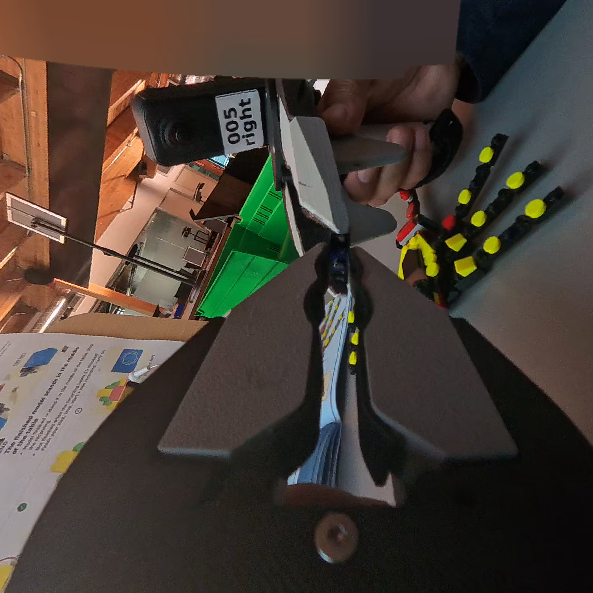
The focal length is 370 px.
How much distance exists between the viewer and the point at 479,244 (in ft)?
0.61

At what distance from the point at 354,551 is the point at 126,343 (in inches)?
18.51

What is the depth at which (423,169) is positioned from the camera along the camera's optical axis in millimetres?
222

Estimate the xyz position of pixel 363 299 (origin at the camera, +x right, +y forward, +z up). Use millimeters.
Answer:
(19, 102, -1)

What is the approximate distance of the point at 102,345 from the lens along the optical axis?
469mm

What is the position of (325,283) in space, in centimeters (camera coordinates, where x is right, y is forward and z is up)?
(1.1, 12.9, 0.5)

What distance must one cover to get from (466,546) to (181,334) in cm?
45.8

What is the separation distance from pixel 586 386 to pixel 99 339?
0.49 m

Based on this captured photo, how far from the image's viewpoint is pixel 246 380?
8.1cm

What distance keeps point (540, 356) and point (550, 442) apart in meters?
0.09

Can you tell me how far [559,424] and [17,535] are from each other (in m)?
0.43

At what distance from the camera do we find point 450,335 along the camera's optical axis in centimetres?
8.6

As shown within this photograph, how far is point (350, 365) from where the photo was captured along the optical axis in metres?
0.26

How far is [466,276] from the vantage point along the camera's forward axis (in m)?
0.18

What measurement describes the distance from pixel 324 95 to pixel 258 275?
299 mm

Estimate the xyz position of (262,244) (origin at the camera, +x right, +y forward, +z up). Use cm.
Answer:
(-6.3, 74.9, 10.8)

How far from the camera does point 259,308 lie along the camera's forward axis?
0.10 metres

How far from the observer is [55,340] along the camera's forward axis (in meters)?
0.48
